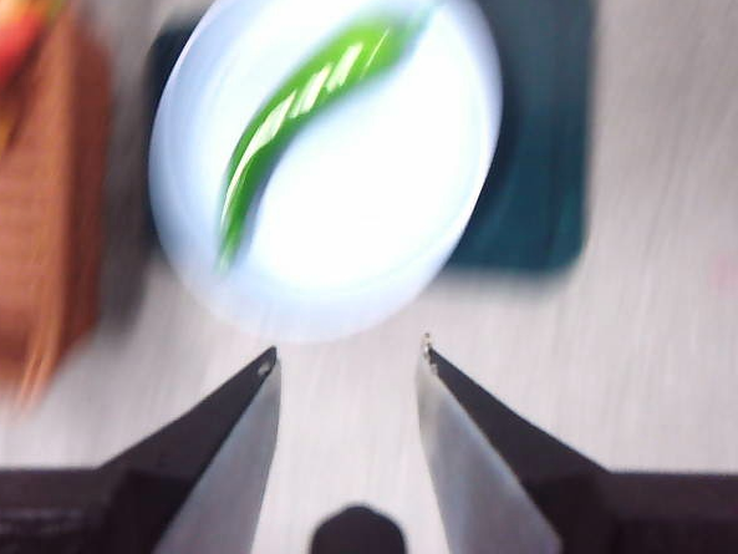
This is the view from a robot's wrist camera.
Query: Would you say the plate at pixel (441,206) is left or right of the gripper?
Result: Right
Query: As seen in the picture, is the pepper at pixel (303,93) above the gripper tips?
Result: Yes
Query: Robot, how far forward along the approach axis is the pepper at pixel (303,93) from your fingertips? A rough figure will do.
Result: 8 in
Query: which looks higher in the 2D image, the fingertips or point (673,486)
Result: The fingertips
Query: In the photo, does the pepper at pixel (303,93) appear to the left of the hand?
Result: Yes
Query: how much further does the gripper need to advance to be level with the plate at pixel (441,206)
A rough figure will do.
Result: 6 in
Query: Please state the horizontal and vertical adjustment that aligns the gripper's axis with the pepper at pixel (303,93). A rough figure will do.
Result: Left 1 in, up 2 in
